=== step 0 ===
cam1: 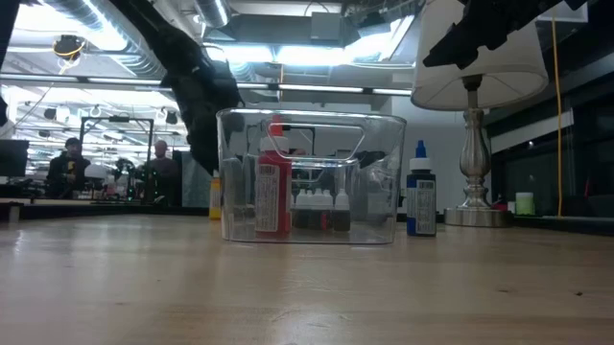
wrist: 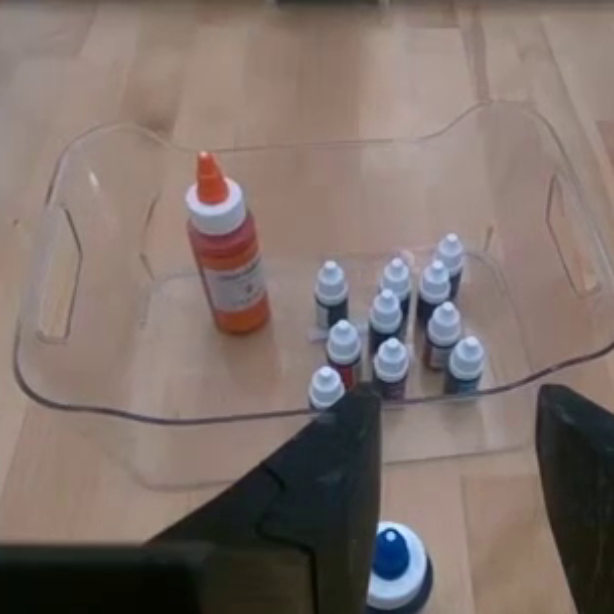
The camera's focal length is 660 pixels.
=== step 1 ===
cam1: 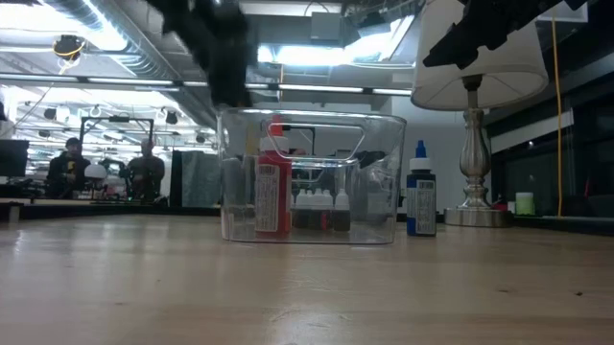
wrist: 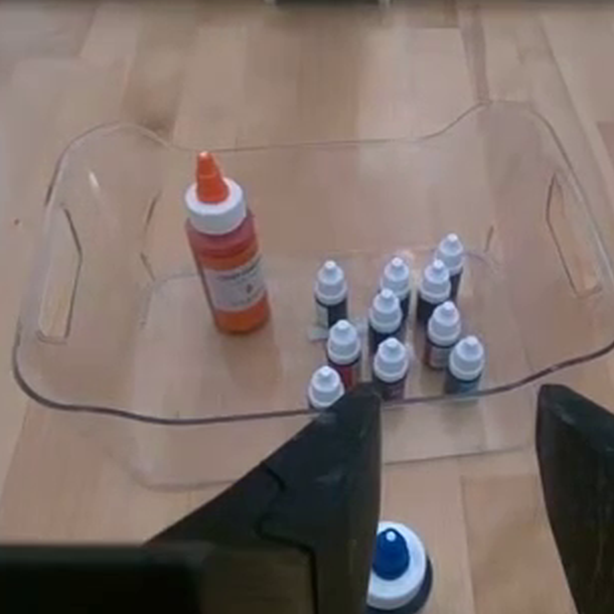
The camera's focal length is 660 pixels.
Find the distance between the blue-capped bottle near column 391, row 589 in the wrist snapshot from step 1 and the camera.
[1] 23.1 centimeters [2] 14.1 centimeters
1

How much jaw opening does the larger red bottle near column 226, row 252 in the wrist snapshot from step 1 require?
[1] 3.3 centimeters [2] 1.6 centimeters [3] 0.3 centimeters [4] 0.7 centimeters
1

